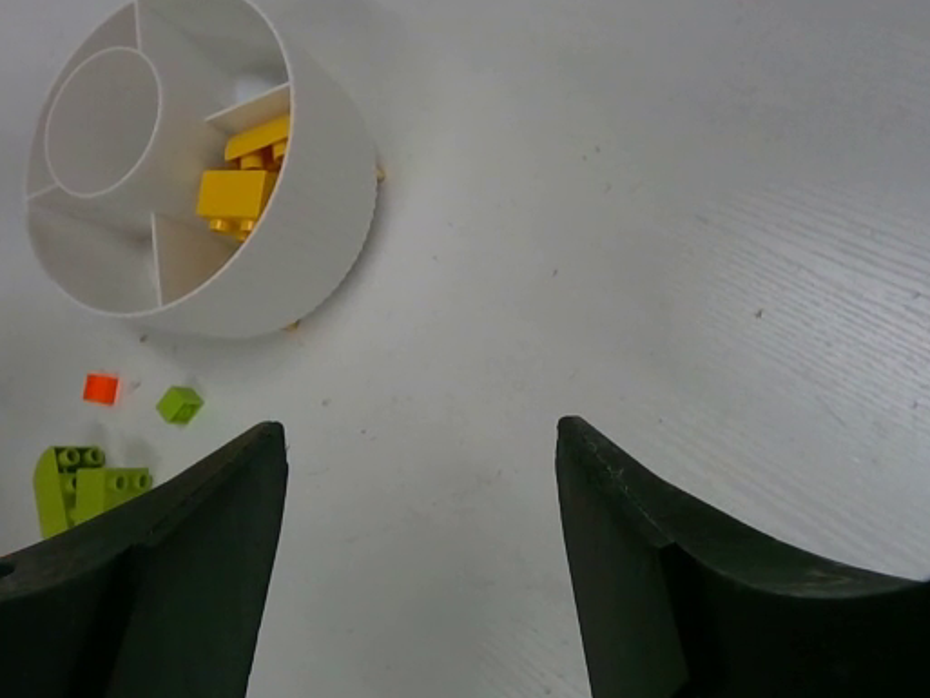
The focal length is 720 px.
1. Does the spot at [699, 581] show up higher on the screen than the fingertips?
no
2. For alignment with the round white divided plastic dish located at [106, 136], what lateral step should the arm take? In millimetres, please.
left by 140
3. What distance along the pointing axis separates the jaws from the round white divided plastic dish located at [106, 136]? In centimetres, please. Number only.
18.4
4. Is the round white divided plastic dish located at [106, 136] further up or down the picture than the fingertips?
up
